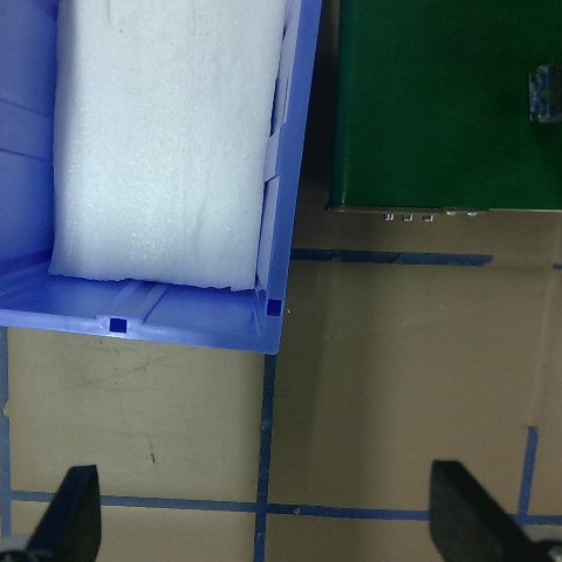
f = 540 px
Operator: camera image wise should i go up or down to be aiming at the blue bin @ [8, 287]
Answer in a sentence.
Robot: It's up.
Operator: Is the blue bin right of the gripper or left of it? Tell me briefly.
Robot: Left, that's it.
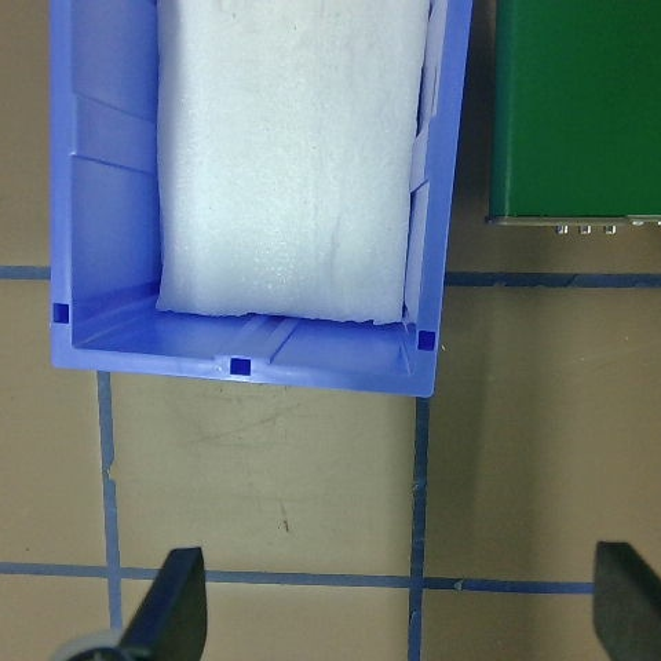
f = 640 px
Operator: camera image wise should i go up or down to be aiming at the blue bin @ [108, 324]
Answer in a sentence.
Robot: It's up.
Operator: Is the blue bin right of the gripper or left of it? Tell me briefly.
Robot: Left, that's it.
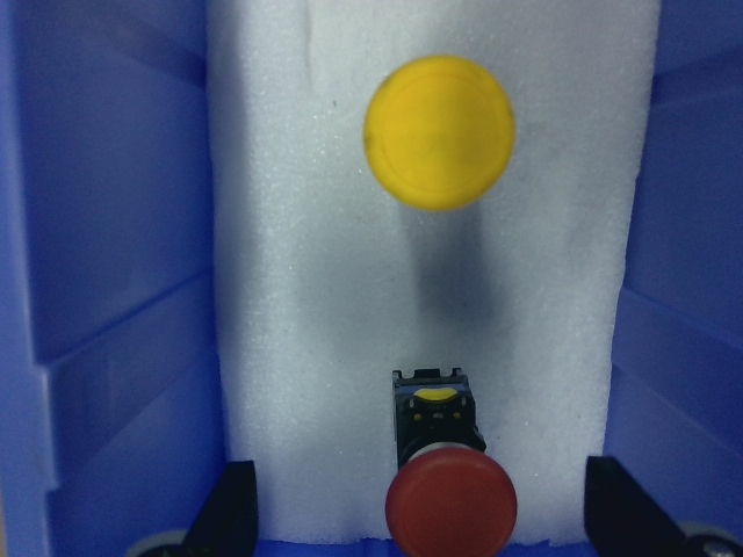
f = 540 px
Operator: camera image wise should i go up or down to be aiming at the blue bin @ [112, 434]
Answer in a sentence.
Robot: It's up.
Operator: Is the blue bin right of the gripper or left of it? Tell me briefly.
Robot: Left, that's it.
